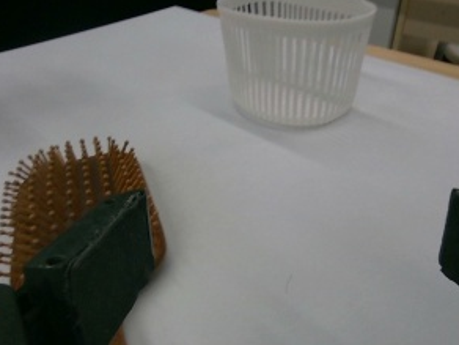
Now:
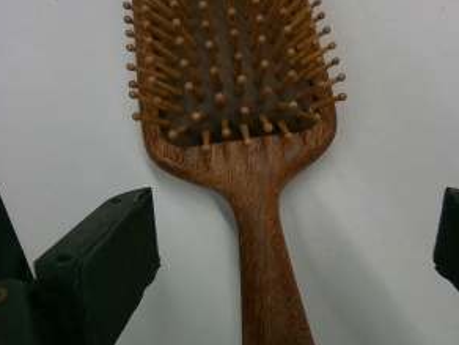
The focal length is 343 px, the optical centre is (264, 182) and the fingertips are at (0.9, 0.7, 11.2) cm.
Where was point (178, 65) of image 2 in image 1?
[47, 231]
